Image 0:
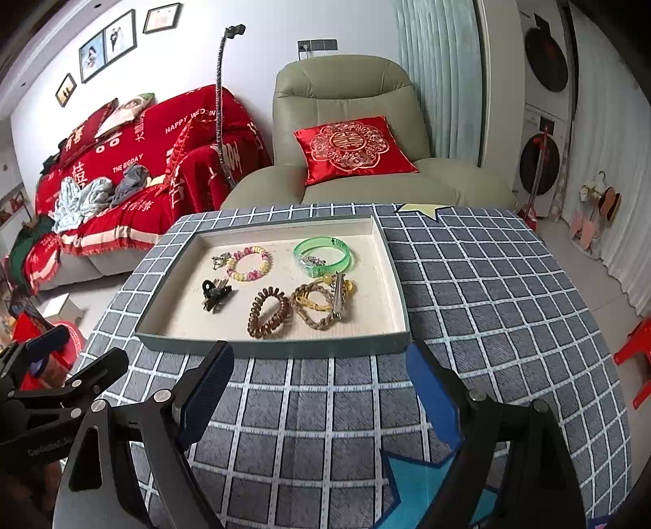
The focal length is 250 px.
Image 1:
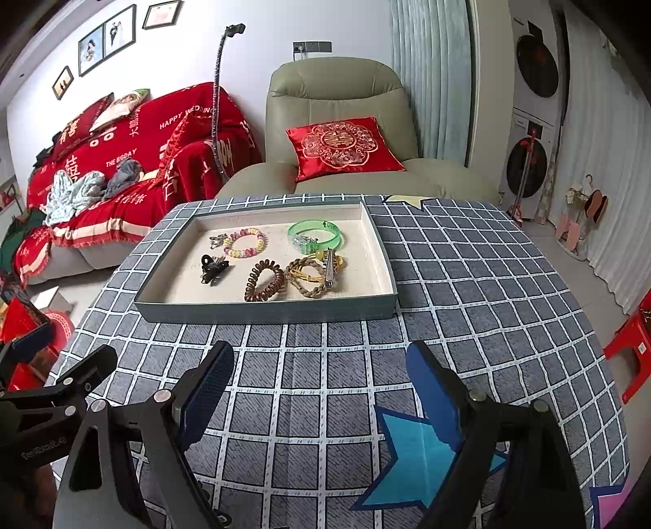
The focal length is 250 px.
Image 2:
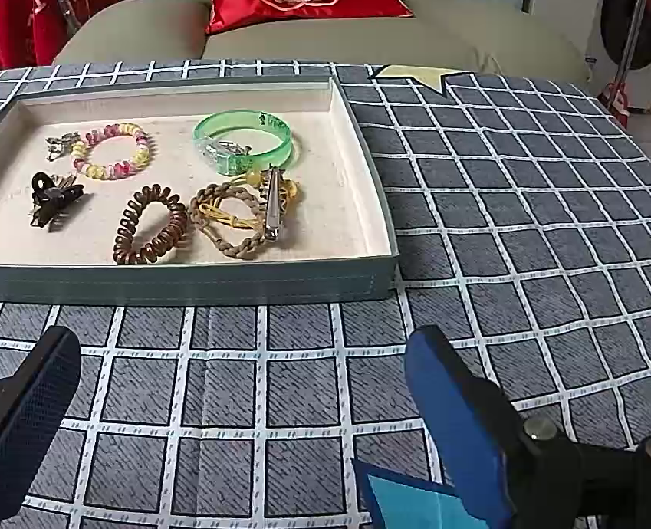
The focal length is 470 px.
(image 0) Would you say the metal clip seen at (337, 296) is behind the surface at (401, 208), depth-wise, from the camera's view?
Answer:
No.
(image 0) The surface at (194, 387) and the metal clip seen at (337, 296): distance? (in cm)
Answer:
About 19.9 cm.
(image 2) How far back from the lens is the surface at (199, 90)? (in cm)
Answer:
About 36.5 cm.
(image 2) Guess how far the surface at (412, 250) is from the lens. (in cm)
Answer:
About 29.1 cm.
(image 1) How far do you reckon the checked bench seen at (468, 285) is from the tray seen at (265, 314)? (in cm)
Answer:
About 24.3 cm.
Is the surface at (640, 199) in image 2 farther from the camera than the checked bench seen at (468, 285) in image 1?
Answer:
Yes.
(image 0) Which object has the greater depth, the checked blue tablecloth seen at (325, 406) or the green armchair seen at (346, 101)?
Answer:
The green armchair.
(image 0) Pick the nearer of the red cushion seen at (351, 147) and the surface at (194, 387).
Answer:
The surface at (194, 387).
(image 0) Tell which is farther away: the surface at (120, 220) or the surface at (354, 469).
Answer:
The surface at (120, 220).
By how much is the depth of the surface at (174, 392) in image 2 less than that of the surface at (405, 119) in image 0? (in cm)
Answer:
78.5 cm.
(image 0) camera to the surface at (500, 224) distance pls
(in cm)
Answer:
About 37.6 cm.
